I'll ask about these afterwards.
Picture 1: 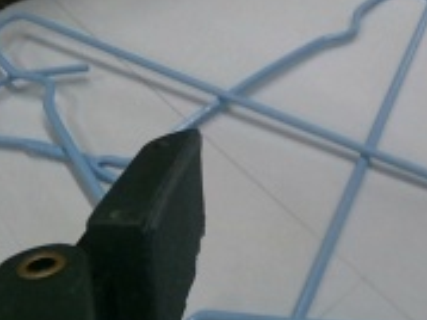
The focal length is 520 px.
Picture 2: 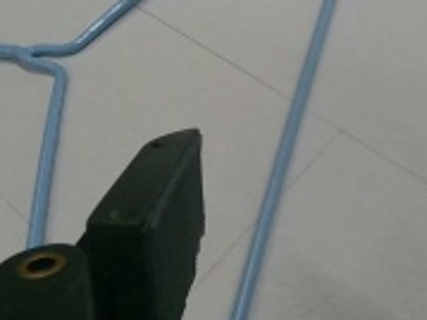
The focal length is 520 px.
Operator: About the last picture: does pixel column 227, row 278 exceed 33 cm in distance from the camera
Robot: no
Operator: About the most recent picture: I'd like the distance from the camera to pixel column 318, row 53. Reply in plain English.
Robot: The range from the camera to pixel column 318, row 53 is 20.2 cm.
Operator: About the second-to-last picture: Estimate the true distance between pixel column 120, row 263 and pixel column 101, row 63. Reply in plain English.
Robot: The distance of pixel column 120, row 263 from pixel column 101, row 63 is about 24.4 cm.
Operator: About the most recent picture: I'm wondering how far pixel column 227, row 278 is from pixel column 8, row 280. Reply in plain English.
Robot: The segment joining pixel column 8, row 280 and pixel column 227, row 278 has a length of 9.9 cm.
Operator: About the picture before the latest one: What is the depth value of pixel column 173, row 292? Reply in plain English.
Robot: The distance from the camera to pixel column 173, row 292 is 8.3 cm.
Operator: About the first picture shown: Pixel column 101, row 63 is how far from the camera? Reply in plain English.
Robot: The camera sees pixel column 101, row 63 at a depth of 30.3 cm.
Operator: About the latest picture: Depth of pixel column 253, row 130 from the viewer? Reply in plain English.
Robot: Pixel column 253, row 130 has a depth from the camera of 18.7 cm.
